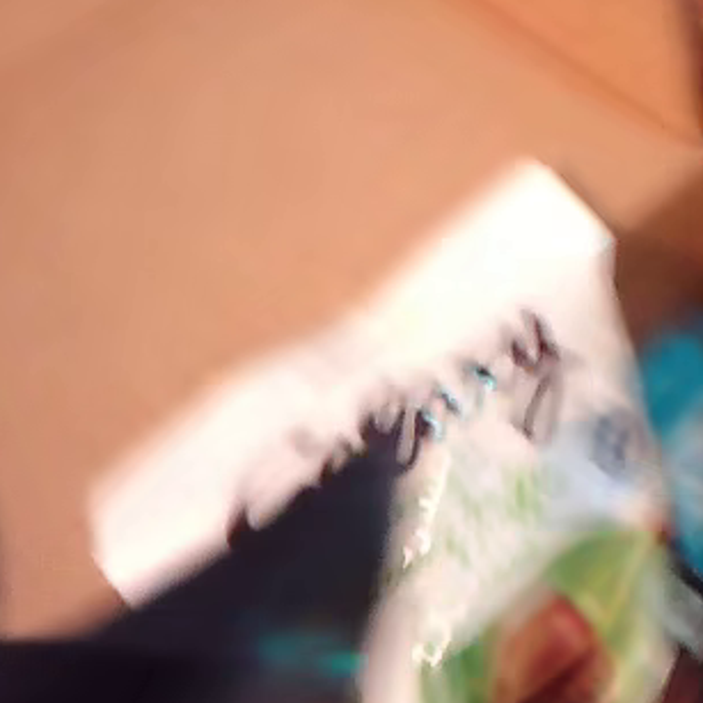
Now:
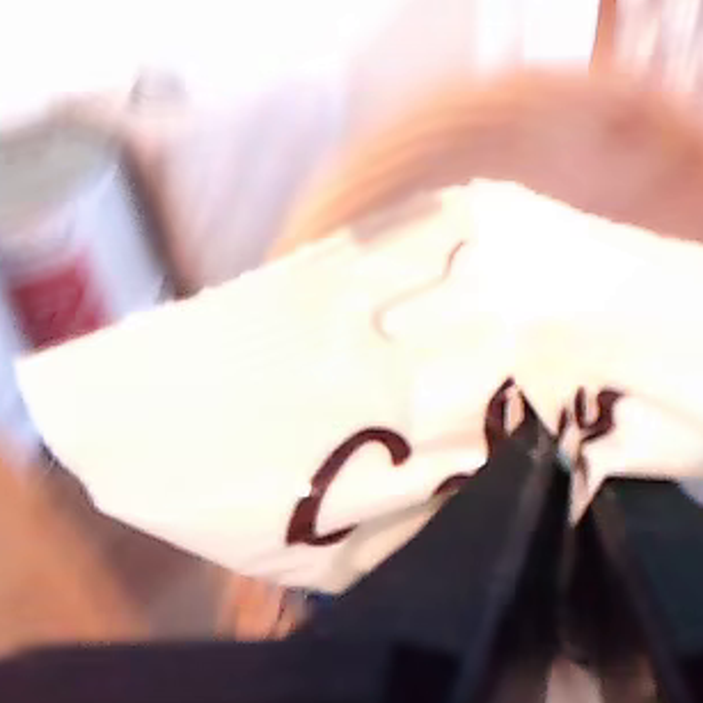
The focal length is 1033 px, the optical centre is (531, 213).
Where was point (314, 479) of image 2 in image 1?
moved
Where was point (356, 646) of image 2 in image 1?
on the gripper
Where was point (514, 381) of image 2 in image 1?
moved
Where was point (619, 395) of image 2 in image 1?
moved
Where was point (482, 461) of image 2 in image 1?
moved
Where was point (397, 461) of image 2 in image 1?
moved
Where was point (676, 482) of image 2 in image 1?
moved
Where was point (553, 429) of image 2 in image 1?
moved
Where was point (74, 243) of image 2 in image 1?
out of view
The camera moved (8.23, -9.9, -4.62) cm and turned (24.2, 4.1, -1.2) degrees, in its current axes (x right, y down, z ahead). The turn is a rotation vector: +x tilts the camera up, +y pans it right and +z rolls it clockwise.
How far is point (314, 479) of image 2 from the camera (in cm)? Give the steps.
Same point in image 1: it moved, so can't triangulate
Estimated depth ~ 11.9 cm
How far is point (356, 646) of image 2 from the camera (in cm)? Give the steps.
Same point in image 1: it moves with the camera, so can't triangulate
Estimated depth ~ 5.8 cm
